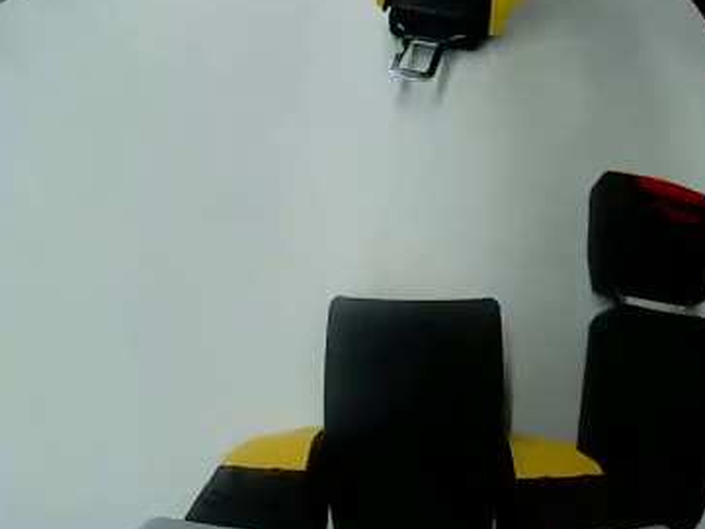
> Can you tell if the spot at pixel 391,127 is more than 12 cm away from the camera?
yes
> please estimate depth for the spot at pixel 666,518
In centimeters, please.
8.6 cm
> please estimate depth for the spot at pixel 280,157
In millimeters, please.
181 mm
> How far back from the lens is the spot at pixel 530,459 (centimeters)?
8.4 cm
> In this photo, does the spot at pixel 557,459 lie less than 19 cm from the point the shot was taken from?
yes
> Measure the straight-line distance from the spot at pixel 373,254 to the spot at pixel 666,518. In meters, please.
0.145 m
